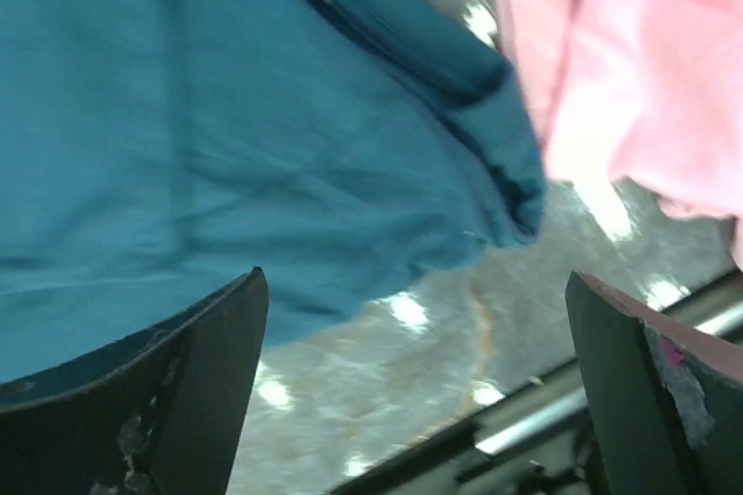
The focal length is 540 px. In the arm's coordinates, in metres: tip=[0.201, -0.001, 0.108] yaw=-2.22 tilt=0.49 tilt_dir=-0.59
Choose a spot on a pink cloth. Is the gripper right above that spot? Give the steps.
Pink cloth: pixel (682, 22)
Going straight down, the gripper lands at: (424, 174)
Error right in the picture ≈ 0.095 m
Error up in the picture ≈ 0.066 m
Picture right, in the arm's axes = (cos(yaw), sin(yaw)) = (cos(-2.22), sin(-2.22)) = (-0.605, -0.797)
Picture up, in the arm's axes = (-sin(yaw), cos(yaw)) = (0.797, -0.605)
Move = error right × picture right + error up × picture up = 0.095 × (-0.605, -0.797) + 0.066 × (0.797, -0.605) = (-0.005, -0.116) m
New position = tip + move = (0.201, -0.001) + (-0.005, -0.116) = (0.196, -0.117) m
Distance to move = √((-0.005)² + (-0.116)²) = 0.116 m
Lined up (within 0.02 m)? 0.116 ≥ 0.02, so no
